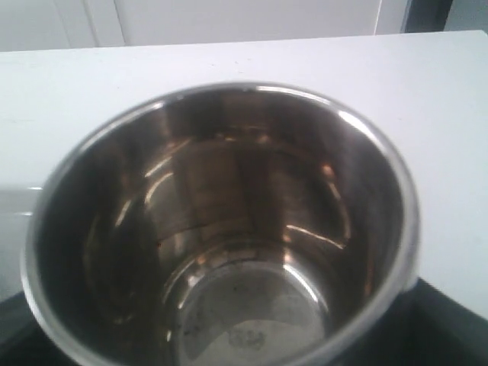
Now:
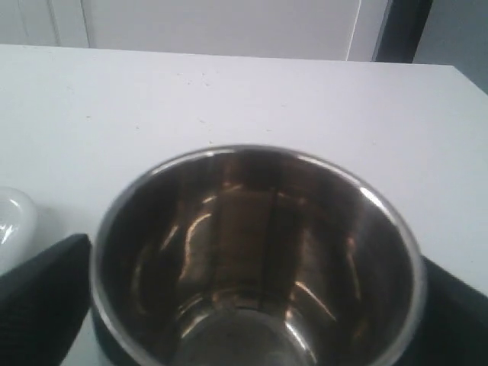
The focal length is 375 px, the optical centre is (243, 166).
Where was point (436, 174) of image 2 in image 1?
[459, 143]
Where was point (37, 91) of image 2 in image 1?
[96, 100]
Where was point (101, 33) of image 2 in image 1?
[136, 31]
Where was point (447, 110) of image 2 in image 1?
[473, 77]
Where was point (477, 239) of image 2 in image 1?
out of view
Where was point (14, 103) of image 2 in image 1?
[80, 113]
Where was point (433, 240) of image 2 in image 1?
[454, 204]
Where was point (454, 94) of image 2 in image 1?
[480, 61]
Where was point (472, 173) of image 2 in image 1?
out of view
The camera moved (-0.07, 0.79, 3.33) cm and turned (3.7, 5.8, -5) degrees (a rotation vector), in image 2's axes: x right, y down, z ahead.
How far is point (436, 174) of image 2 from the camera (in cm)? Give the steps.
Same point in image 1: (459, 143)
Lens distortion: small
Corrected for the turn = (459, 143) rotated by (-3.7, -5.8, 5) degrees = (411, 184)
Shift in x = 411 - 436 = -25 px
Pixels from centre = 411 - 243 = 168 px
Depth = (focal length * move right - pixels from centre * move ahead) / shift = (375 * (-0.07) - 168 * 3.33) / (-25) = (-26.25 - 559.44) / (-25) = -585.69 / (-25) = 23.4 cm
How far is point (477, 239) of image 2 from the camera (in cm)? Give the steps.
Same point in image 1: out of view, so can't triangulate
Estimated depth ~ 18.8 cm
